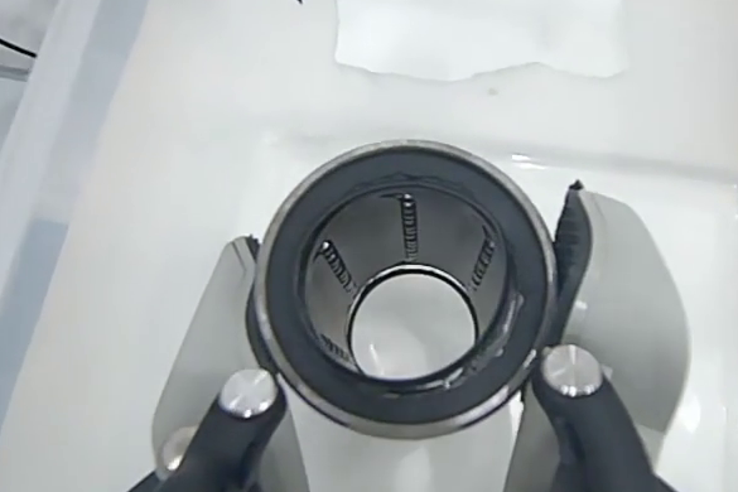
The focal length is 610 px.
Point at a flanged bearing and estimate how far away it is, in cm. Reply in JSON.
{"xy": [466, 206], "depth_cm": 11.3}
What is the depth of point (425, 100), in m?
0.19
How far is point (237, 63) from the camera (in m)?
0.18
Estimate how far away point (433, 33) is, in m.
0.16
